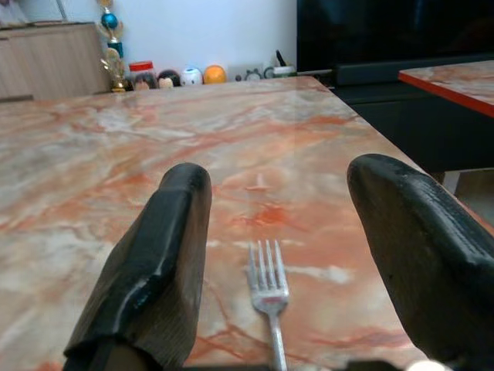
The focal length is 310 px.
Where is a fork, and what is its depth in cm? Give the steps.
Position in the image: (268, 287)
Opposite edges: (255, 308), (287, 303)
Size in pixels = sqrt((287 - 255)^2 + (308 - 303)^2) = 32 px
True size ≈ 2.1 cm
Distance from the camera = focal length * true size / size in pixels = 310 * 2.1 / 32 = 20.3 cm
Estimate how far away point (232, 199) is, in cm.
31.1
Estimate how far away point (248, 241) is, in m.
0.252
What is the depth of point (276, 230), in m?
0.261
